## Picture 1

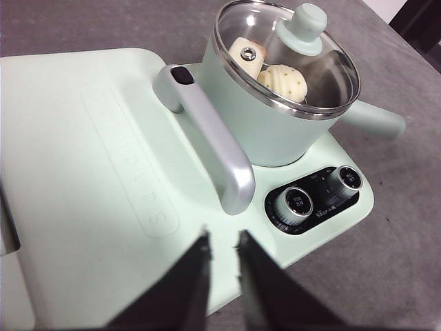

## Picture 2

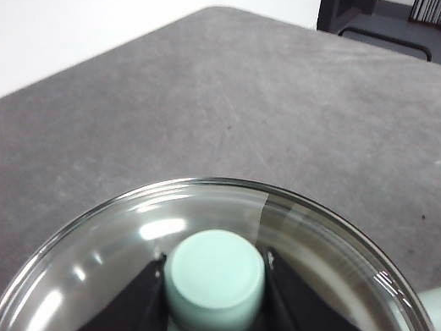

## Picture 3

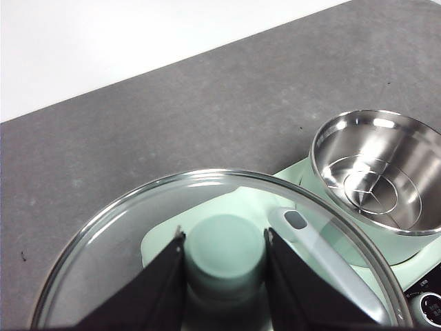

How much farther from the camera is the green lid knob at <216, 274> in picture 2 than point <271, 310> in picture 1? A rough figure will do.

3 centimetres

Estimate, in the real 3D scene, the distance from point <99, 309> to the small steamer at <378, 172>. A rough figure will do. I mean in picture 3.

approximately 37 centimetres

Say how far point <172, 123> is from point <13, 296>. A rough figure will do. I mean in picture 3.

approximately 33 centimetres

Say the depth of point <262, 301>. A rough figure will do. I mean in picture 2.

approximately 11 centimetres

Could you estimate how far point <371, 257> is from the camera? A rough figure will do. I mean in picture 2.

approximately 16 centimetres

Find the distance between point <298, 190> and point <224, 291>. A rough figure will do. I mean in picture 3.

approximately 10 centimetres

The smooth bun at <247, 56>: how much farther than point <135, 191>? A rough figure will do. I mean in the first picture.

approximately 8 centimetres

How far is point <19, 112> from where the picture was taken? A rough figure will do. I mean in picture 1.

approximately 24 centimetres

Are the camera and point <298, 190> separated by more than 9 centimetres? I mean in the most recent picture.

yes

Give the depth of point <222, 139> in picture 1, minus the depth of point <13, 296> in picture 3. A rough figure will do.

-13 centimetres

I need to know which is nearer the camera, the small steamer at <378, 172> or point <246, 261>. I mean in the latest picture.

point <246, 261>

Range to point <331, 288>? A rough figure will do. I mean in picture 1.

approximately 35 centimetres

